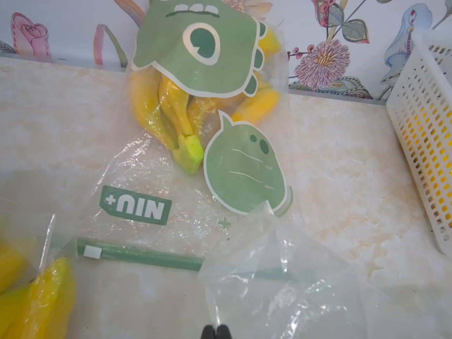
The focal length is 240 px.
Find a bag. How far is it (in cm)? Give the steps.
Location: (197, 162)
Edge pixels: (180, 254), (251, 16)
Span in the image = √((251 - 180)² + (254 - 16)²) = 248 px
True span ≈ 27.1 cm
Distance from the camera = focal length × true span / span in the image = 240 × 27.1 / 248 = 26.2 cm
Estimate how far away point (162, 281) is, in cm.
22.8
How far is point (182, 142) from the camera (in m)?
0.259
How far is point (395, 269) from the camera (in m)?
0.284
